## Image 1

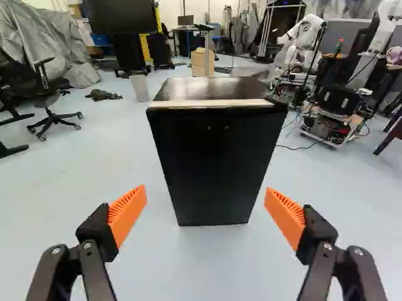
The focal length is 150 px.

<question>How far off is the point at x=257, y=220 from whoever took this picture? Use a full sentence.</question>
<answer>Measured from the camera, the point at x=257, y=220 is 1.03 metres away.</answer>
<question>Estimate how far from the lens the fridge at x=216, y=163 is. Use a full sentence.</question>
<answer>Measured from the camera, the fridge at x=216, y=163 is 0.63 metres away.</answer>
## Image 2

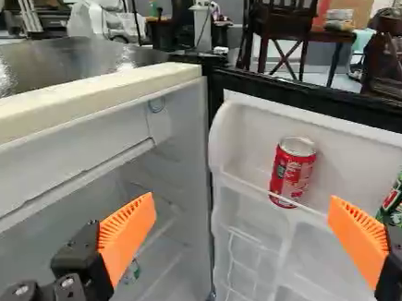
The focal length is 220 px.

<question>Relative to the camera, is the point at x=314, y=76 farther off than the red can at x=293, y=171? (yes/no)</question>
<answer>Yes.</answer>
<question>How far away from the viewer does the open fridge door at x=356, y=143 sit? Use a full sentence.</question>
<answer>The distance from the camera to the open fridge door at x=356, y=143 is 0.26 metres.</answer>
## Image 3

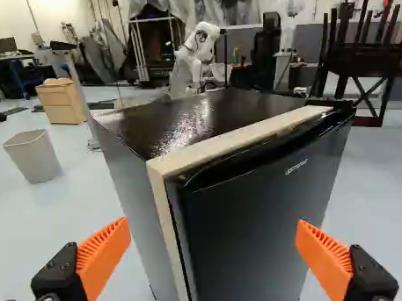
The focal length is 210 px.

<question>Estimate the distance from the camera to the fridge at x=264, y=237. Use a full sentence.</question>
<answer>The fridge at x=264, y=237 has a depth from the camera of 0.39 metres.</answer>
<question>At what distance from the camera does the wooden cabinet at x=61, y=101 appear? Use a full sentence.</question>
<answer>The depth of the wooden cabinet at x=61, y=101 is 3.21 metres.</answer>
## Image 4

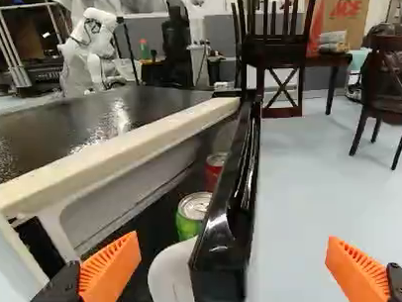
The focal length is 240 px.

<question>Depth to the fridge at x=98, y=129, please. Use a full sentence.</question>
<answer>The camera sees the fridge at x=98, y=129 at a depth of 0.39 metres.</answer>
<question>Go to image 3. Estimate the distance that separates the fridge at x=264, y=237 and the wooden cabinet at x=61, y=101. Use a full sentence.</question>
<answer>Measured in 3D, the distance from the fridge at x=264, y=237 to the wooden cabinet at x=61, y=101 is 3.61 metres.</answer>
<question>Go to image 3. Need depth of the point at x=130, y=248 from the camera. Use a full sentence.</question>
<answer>The depth of the point at x=130, y=248 is 1.14 metres.</answer>
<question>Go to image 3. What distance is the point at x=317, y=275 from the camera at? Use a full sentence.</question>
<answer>The camera is separated from the point at x=317, y=275 by 0.13 metres.</answer>
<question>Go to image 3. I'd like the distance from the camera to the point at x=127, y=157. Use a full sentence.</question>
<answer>The z-distance from the camera to the point at x=127, y=157 is 0.36 metres.</answer>
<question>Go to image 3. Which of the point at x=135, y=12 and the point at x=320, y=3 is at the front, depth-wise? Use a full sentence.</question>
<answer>Checking the point at x=135, y=12 against the point at x=320, y=3, the one with less depth is the point at x=135, y=12.</answer>
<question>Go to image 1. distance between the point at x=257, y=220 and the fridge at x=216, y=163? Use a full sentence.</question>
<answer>In the real scene, the point at x=257, y=220 and the fridge at x=216, y=163 are separated by 0.65 metres, point to point.</answer>
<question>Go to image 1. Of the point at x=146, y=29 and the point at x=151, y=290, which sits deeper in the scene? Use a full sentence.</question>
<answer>Of the point at x=146, y=29 and the point at x=151, y=290, the more remote from the camera is the point at x=146, y=29.</answer>
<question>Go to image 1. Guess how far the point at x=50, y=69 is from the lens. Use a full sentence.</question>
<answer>The camera is separated from the point at x=50, y=69 by 2.62 metres.</answer>
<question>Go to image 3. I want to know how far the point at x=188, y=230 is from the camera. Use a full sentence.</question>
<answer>The range from the camera to the point at x=188, y=230 is 0.26 metres.</answer>
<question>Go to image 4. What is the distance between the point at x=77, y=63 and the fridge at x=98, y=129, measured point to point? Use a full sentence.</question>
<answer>A string stretched from the point at x=77, y=63 to the fridge at x=98, y=129 would measure 2.75 metres.</answer>
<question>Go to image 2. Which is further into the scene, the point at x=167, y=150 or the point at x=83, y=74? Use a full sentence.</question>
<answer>Between the point at x=83, y=74 and the point at x=167, y=150, the one that lies farther from the camera is the point at x=167, y=150.</answer>
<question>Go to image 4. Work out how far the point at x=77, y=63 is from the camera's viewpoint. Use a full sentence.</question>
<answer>Relative to the camera, the point at x=77, y=63 sits at a depth of 2.77 metres.</answer>
